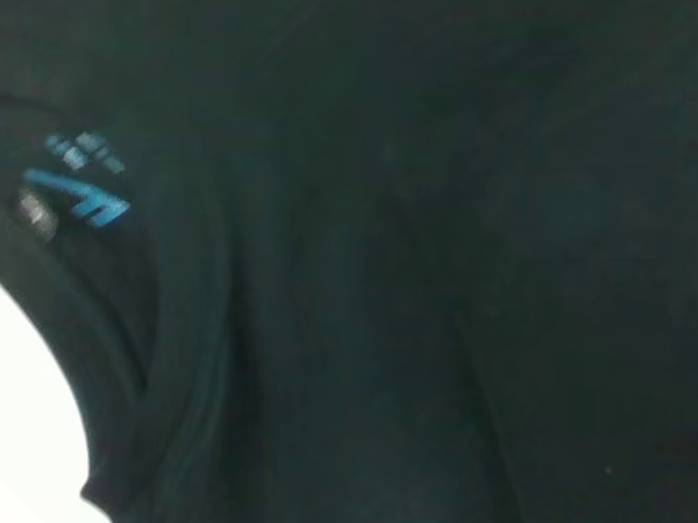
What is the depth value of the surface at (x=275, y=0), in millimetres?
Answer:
306 millimetres.
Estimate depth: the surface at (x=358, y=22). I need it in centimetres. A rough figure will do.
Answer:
29 centimetres.
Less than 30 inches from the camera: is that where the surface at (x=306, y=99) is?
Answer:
Yes.
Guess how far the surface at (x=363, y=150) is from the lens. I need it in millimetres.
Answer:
291 millimetres.
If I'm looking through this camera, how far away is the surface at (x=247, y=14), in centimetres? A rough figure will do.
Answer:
31 centimetres.
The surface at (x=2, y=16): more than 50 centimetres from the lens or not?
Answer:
No.
